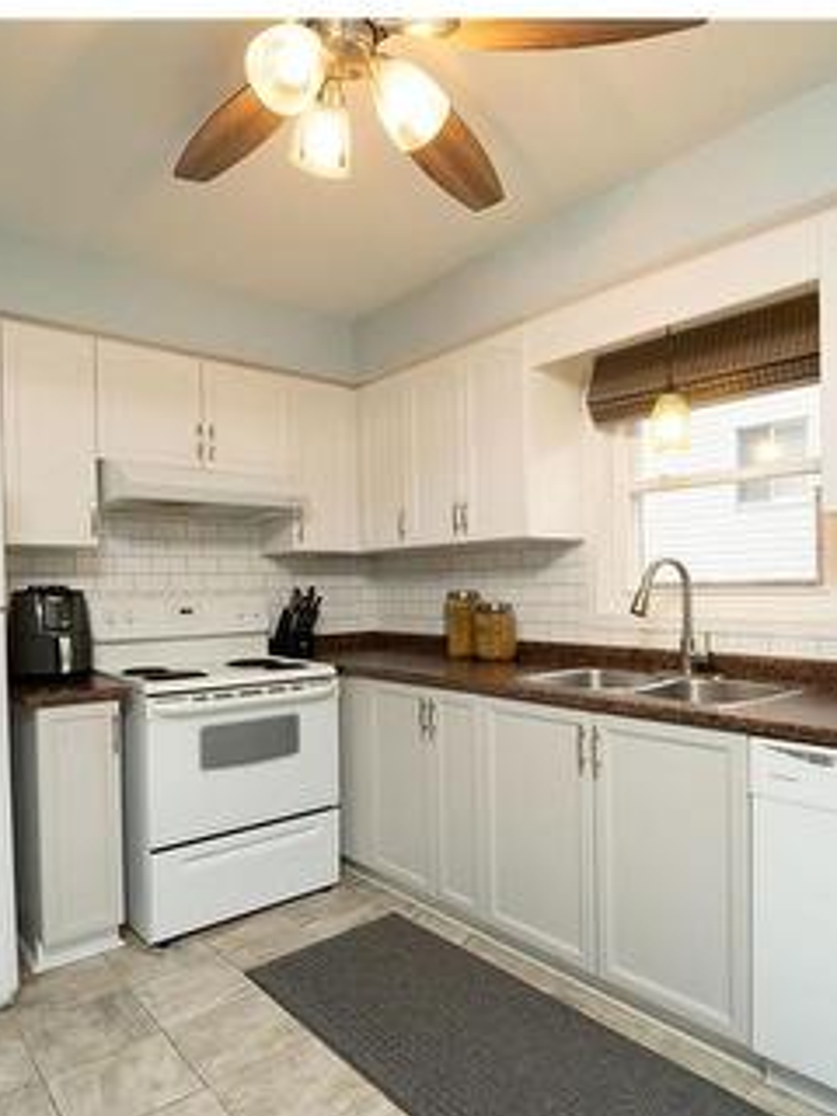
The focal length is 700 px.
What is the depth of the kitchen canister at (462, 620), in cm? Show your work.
Opposite edges: (464, 589), (458, 659)
Actual span ≈ 31.3 cm
Span in pixels = √((464 − 458)² + (659 − 589)²) = 70 px
Depth = focal length × actual span / span in pixels = 700 × 31.3 / 70 = 313.0 cm
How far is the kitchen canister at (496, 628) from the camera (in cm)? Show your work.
Opposite edges: (496, 601), (497, 662)
Actual span ≈ 26.4 cm
Span in pixels = √((497 − 496)² + (662 − 601)²) = 61 px
Depth = focal length × actual span / span in pixels = 700 × 26.4 / 61 = 303.0 cm
